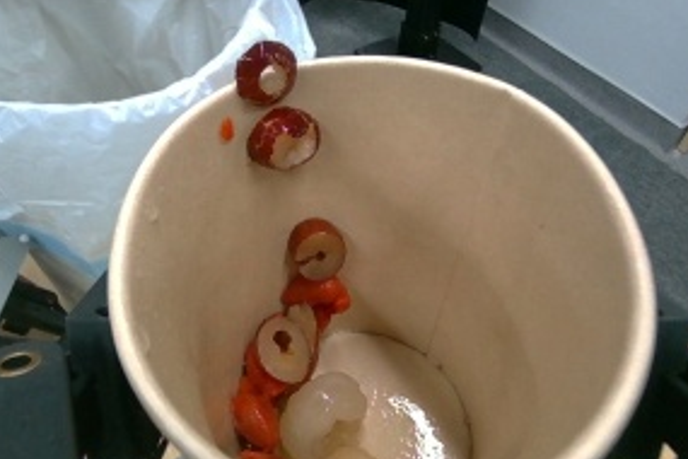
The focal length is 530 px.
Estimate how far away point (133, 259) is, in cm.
7.5
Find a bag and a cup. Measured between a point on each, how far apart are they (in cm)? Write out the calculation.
Bag: at (47, 61), depth ≈ 37.4 cm
Cup: at (496, 271), depth ≈ 11.0 cm
Gap across the image ≈ 25.9 cm
Depth gap = 37.4 - 11.0 = 26.4 cm
Distance = √(gap across the image² + depth gap²) = √(25.9² + 26.4²) = 37.0 cm
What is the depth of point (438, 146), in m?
0.108
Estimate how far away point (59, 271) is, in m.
0.350
